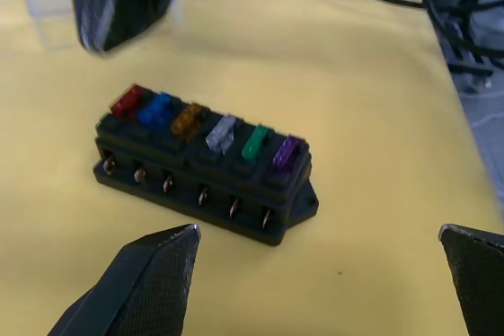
To reach the red fuse @ (128, 101), the black fuse box @ (220, 169) would have to move horizontally in the image, toward the left.
The red fuse @ (128, 101) lies, in relation to the purple fuse @ (282, 162), on the left side of it in the image.
Along the image's vertical axis, the red fuse @ (128, 101) is displaced from the black fuse box @ (220, 169) in this direction: up.
The answer for where the purple fuse @ (282, 162) is vertically in the image relative to the red fuse @ (128, 101) is down.
